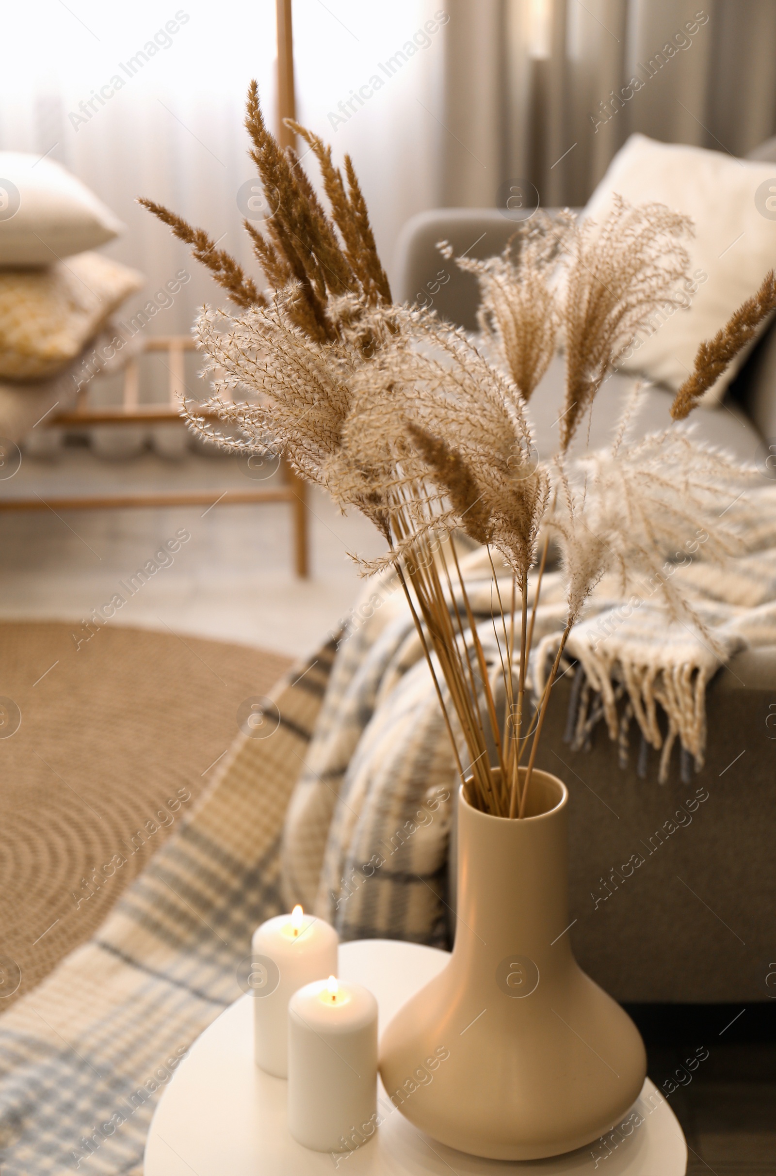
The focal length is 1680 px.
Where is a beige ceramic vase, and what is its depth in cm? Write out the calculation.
Position in the image: (514, 1005)
Endpoints: (510, 1156), (535, 771)
Apparent size = sqrt((535 - 510)^2 + (1156 - 771)^2) = 386 px
True size ≈ 25.6 cm
Distance = focal length * true size / apparent size = 1680 * 25.6 / 386 = 111.4 cm
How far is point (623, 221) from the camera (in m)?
1.053
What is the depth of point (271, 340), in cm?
96.9
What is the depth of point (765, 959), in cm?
144.2
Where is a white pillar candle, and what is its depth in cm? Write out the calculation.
Position in the image: (282, 977)
Endpoints: (261, 1068), (301, 908)
Apparent size = sqrt((301 - 261)^2 + (1068 - 908)^2) = 165 px
True size ≈ 12.1 cm
Distance = focal length * true size / apparent size = 1680 * 12.1 / 165 = 123.2 cm
